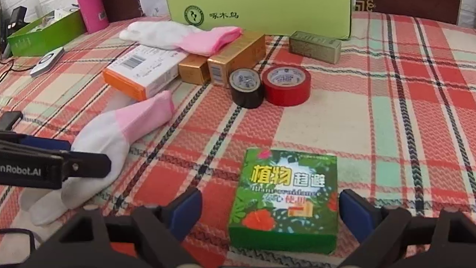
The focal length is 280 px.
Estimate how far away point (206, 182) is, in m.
0.190
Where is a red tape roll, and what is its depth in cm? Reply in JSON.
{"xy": [287, 85], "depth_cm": 24.5}
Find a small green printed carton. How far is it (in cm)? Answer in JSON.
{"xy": [287, 200], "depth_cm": 13.3}
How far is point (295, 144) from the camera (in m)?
0.215
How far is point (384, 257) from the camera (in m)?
0.063
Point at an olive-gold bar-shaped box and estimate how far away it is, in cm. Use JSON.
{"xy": [314, 46], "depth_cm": 31.0}
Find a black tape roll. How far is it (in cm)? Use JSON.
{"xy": [246, 89], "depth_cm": 24.6}
